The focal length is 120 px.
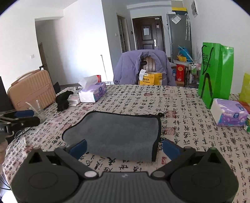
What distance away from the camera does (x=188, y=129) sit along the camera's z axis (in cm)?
33.5

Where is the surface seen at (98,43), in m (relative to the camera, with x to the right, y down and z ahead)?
(-0.702, -1.772, 2.552)

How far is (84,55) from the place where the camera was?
2.871 m

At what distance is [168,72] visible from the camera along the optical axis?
0.958 meters

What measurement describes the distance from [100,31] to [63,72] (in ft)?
6.631

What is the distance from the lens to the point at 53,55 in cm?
319.8

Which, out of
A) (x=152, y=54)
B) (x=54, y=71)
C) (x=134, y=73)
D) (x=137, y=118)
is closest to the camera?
(x=137, y=118)

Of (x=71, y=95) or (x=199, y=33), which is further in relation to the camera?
(x=199, y=33)

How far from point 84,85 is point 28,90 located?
35.1 cm

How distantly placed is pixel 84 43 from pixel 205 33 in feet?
9.371

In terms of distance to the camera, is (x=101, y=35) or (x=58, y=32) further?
(x=58, y=32)

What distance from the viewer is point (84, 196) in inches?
1.49

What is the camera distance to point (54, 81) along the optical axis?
3881 millimetres

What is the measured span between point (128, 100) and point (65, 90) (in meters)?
0.645

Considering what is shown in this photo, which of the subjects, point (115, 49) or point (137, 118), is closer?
point (137, 118)

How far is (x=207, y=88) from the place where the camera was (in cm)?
40.7

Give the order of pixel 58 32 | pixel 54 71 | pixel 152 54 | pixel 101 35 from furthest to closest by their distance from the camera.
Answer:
1. pixel 54 71
2. pixel 58 32
3. pixel 101 35
4. pixel 152 54

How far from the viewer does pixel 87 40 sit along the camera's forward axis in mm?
2571

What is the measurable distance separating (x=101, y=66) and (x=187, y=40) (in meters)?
2.381

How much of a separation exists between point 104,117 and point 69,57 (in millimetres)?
3578

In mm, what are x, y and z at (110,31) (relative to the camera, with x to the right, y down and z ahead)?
(-385, -2113, 2501)

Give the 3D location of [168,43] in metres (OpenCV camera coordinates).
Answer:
(1.675, -2.721, 3.756)

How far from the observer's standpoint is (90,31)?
2389 mm
